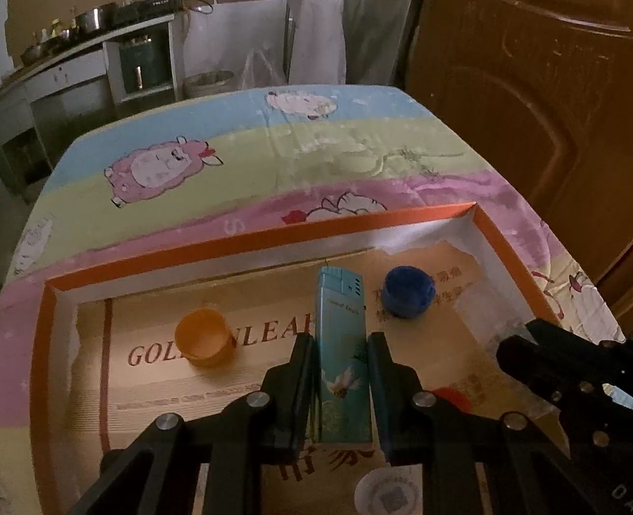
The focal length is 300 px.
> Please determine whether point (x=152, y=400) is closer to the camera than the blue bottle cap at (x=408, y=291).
yep
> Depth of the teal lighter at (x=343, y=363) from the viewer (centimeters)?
11.2 cm
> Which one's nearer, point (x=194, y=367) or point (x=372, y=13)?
point (x=194, y=367)
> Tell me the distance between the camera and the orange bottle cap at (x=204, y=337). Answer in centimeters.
14.4 cm
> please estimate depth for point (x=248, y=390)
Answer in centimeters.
13.6 cm
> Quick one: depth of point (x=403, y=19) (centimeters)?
79.2 cm
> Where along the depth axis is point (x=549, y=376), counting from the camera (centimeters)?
8.7 cm
